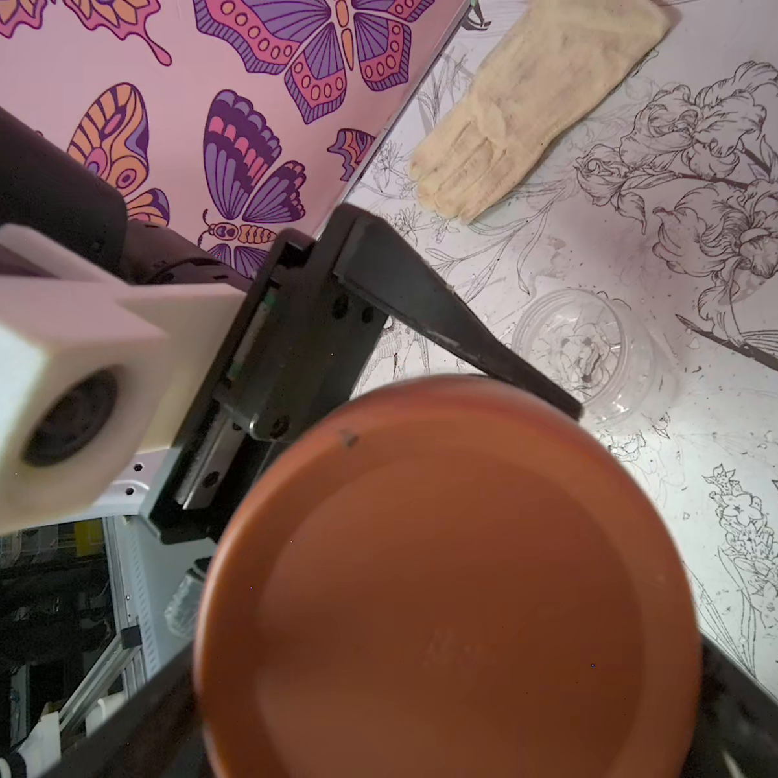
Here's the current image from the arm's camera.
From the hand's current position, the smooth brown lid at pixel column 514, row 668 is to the right.
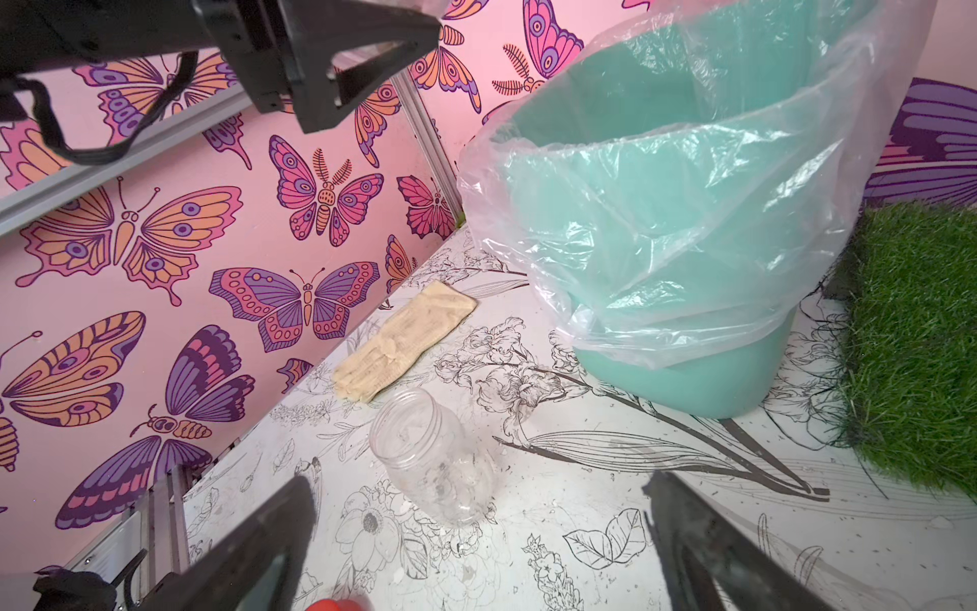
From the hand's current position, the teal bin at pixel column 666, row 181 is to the right.
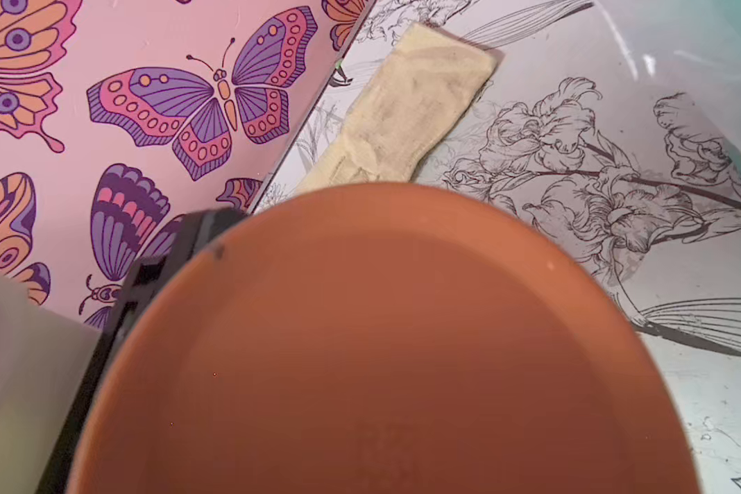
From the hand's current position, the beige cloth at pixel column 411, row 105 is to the right.
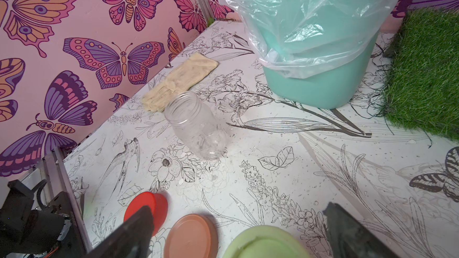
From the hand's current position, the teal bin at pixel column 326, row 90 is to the right.
